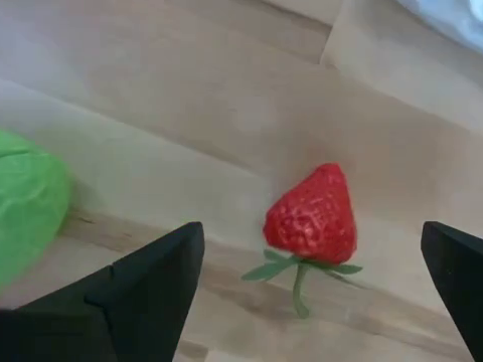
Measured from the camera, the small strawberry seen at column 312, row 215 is four inches away.
